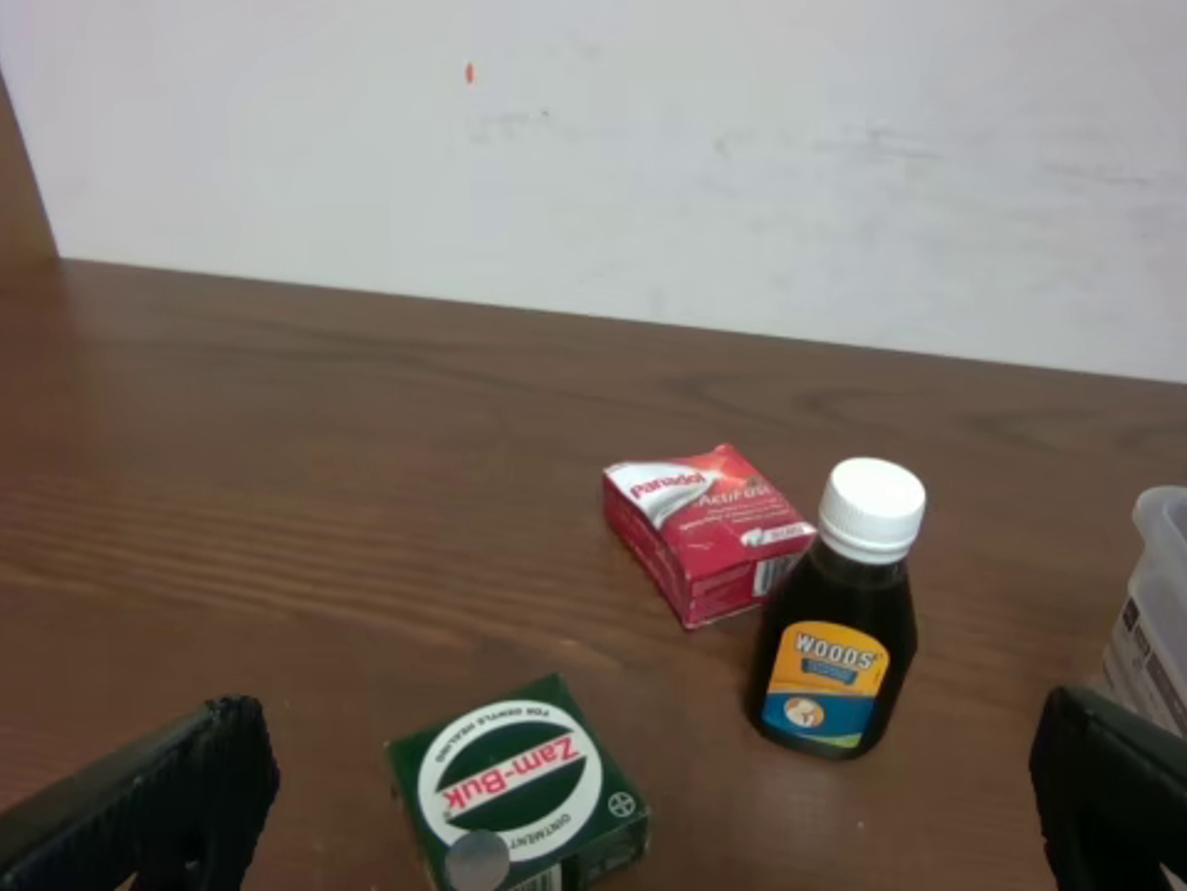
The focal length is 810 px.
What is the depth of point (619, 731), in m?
0.295
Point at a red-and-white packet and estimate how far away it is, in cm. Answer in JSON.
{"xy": [713, 530], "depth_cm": 34.3}
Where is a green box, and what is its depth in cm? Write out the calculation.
Position in the image: (505, 770)
Edges: (418, 844), (611, 762)
Size in the image = √((611 − 418)² + (844 − 762)²) = 210 px
Actual size ≈ 6.1 cm
Depth = focal length × actual size ÷ size in the image = 810 × 6.1 ÷ 210 = 23.5 cm
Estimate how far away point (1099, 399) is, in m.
0.558
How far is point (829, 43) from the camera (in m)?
0.500
